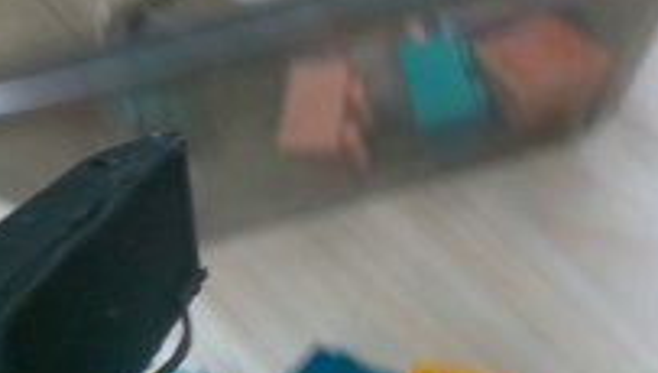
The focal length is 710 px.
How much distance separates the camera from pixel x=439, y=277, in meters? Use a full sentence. The depth of pixel x=439, y=277 is 0.237 meters.
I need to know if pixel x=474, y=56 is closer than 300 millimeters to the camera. Yes.
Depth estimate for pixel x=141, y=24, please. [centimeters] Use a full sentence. The depth of pixel x=141, y=24 is 30.5 centimeters.
